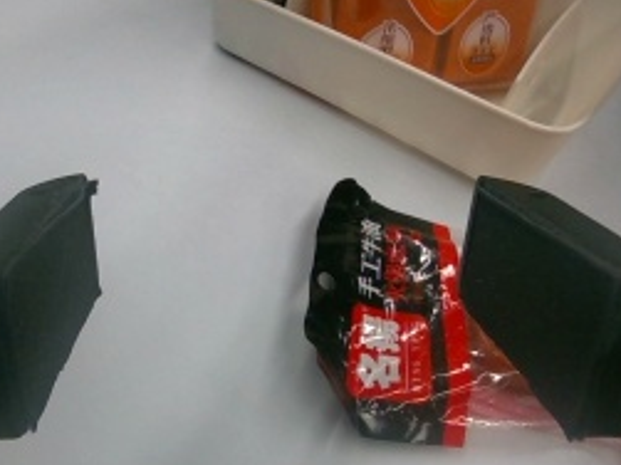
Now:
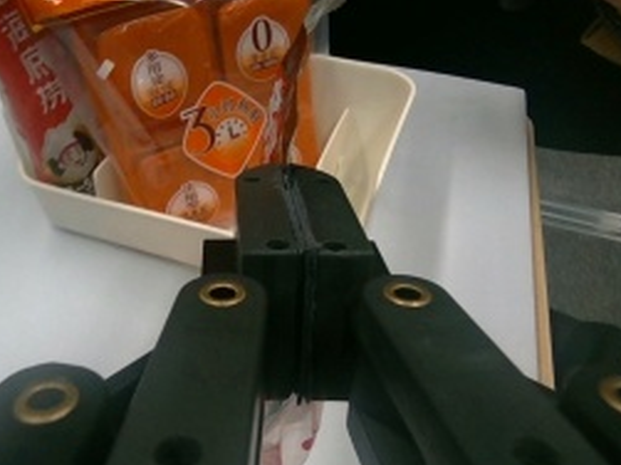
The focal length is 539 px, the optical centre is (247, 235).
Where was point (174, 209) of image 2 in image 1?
[365, 48]
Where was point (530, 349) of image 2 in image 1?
out of view
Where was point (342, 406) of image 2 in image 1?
hidden
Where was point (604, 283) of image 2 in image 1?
out of view
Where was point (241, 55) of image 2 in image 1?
out of view
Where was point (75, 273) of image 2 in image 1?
[231, 95]
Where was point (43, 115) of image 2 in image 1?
out of view
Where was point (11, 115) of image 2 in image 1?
out of view
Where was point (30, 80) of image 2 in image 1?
out of view
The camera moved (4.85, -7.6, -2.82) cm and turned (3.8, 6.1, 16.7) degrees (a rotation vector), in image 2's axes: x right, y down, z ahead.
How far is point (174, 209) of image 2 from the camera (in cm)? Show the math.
Match in image 1: (365, 48)
Lens distortion: small
With the camera's turn undone = (365, 48) rotated by (-3.8, -6.1, -16.7) degrees = (254, 72)
Disparity in y = 72 - 209 = -137 px
Pixels from centre = 72 - 235 = -163 px
Depth = (focal length * move down - pixels from centre * move ahead) / disparity = (539 * (-7.6) - (-163) * (-2.82)) / (-137) = (-4096.4 - 459.66) / (-137) = -4556.06 / (-137) = 33.3 cm
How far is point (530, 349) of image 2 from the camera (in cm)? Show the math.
Match in image 1: out of view, so can't triangulate
Estimated depth ≈ 31.3 cm
